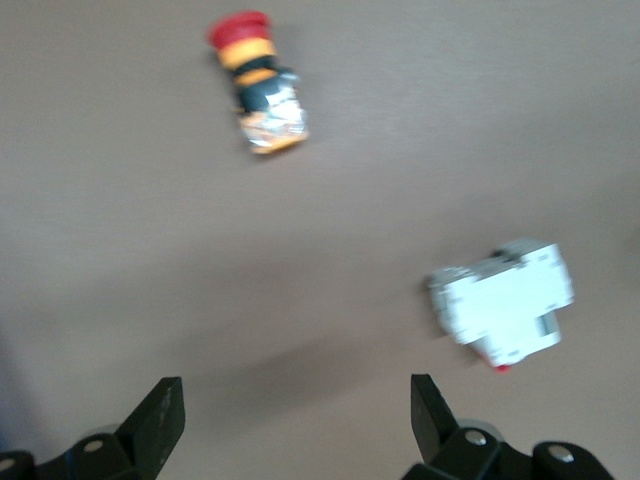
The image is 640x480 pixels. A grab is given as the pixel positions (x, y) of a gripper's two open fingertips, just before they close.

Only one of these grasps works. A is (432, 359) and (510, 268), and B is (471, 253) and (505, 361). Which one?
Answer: B

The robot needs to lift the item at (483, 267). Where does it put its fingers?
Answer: [[459, 257], [482, 368]]

